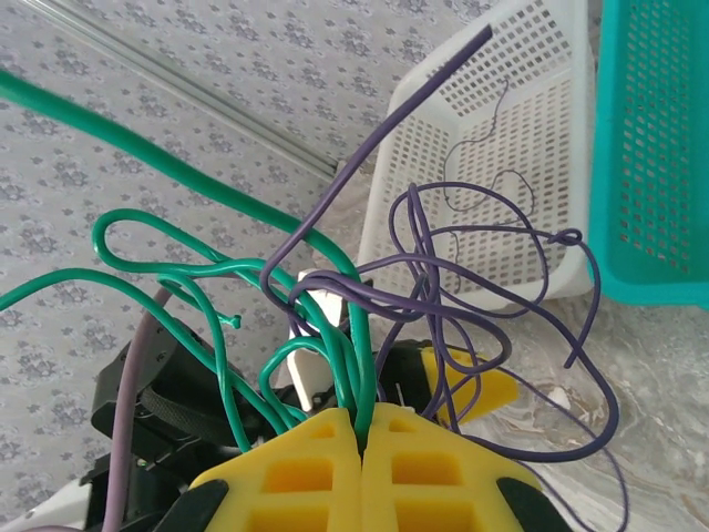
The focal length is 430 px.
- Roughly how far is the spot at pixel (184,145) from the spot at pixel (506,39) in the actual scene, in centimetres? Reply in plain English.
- As the crow flies, the spot at pixel (184,145) to the spot at pixel (506,39) is 57.1 centimeters.
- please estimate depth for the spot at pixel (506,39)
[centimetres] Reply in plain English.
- As far as I can tell, the spot at pixel (506,39) is 49.2 centimeters from the camera.
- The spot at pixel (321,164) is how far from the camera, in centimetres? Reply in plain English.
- From the viewpoint of this photo, the spot at pixel (321,164) is 94.2 centimeters away.
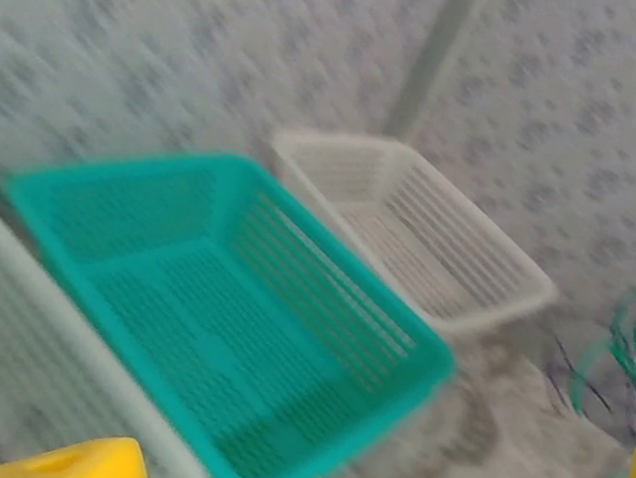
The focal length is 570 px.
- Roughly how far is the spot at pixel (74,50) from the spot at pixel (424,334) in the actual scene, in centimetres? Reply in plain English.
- As the crow flies, the spot at pixel (74,50) to the spot at pixel (424,334) is 39.3 centimeters.
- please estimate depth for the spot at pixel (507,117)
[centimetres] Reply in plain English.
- As far as I can tell, the spot at pixel (507,117) is 78.0 centimeters from the camera.
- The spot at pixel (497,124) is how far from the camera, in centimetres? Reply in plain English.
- From the viewpoint of this photo, the spot at pixel (497,124) is 79.3 centimeters away.
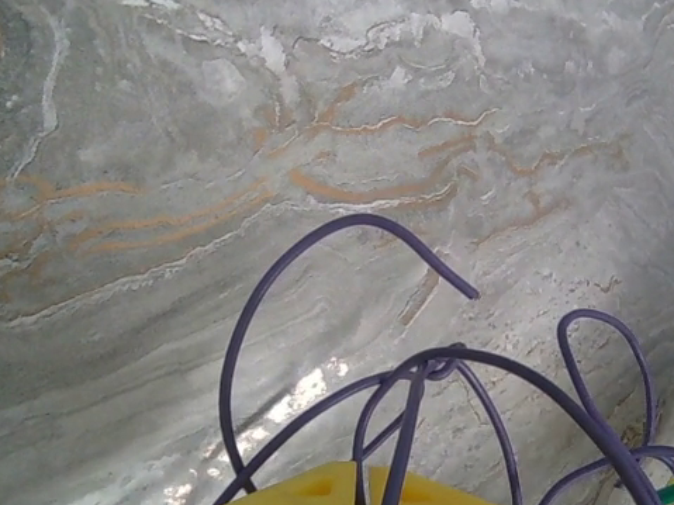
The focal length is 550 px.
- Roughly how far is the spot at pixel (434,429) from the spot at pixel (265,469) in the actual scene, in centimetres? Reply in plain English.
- As the crow flies, the spot at pixel (434,429) to the spot at pixel (265,469) is 5.3 centimeters.
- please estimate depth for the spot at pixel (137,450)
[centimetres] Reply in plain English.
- As far as I can tell, the spot at pixel (137,450) is 11.1 centimeters from the camera.
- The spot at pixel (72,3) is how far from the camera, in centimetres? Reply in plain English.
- From the viewpoint of this photo, the spot at pixel (72,3) is 10.5 centimeters away.
